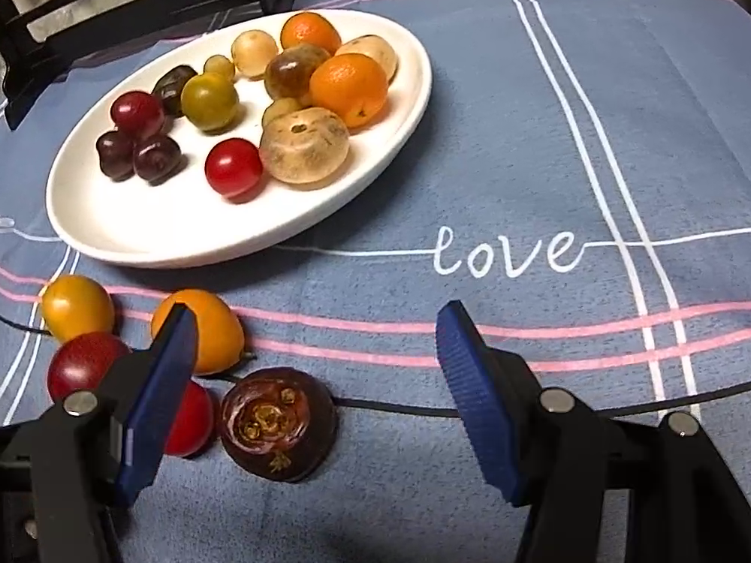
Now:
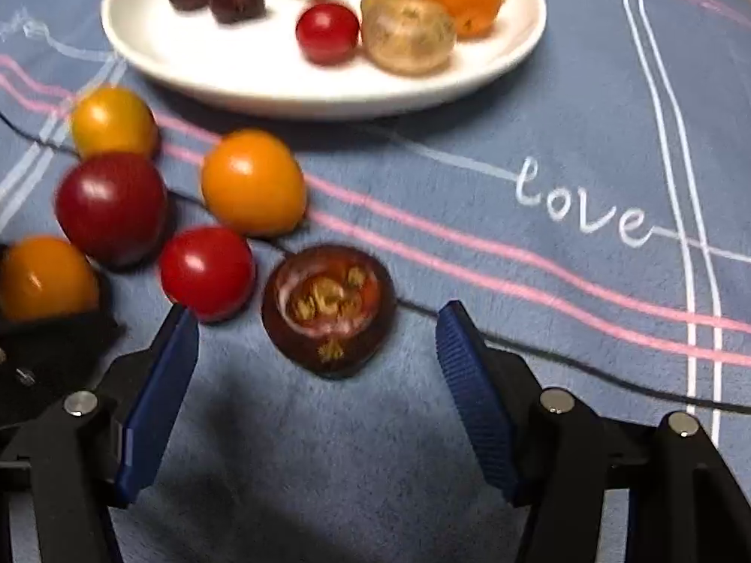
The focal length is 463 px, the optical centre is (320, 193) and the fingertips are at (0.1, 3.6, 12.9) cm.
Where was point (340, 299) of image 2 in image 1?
[277, 417]
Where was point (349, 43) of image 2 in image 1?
[256, 173]
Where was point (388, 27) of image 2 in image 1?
[280, 149]
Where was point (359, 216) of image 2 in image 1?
[295, 333]
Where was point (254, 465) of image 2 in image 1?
out of view
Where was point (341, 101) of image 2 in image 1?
[258, 234]
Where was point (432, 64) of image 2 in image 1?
[333, 168]
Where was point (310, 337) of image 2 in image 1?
[259, 454]
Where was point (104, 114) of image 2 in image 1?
[63, 303]
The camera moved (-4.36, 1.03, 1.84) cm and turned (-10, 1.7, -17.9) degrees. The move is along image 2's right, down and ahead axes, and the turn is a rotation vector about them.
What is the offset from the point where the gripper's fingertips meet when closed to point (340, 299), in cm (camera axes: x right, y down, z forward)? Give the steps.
Match in image 1: (277, 417)
Lens distortion: too large to triangulate
Depth ≈ 13.4 cm
Right of the camera = (x - centre x) × depth / focal length = (340 - 320) × 13.4 / 463 = 0.6 cm
Down from the camera = (y - centre y) × depth / focal length = (299 - 193) × 13.4 / 463 = 3.1 cm
Offset = (right, down, depth) - fingertips = (0.6, 3.1, 13.4) - (0.1, 3.6, 12.9) = (0.5, -0.5, 0.5) cm
Between the fingers? maybe
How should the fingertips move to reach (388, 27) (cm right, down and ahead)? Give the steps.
Match in image 1: (280, 149)
Lens distortion: small
Without the rotation = (280, 149) rotated by (10, -1.7, 17.9) degrees = (294, 53)
Parallax in x = 294 - 388 = -94 px
Pixels from centre = 294 - 320 = -26 px
Depth = (focal length × move right - pixels from centre × move ahead) / parallax = (463 × (-4.36) - (-26) × 1.84) / (-94) = (-2018.68 - (-47.84)) / (-94) = -1970.84 / (-94) = 21.0 cm
Right of the camera ≈ 3.3 cm
Down from the camera ≈ -8.0 cm
Offset = (right, down, depth) - fingertips = (3.3, -8.0, 21.0) - (0.1, 3.6, 12.9) = (3.2, -11.6, 8.1) cm
Between the fingers? no
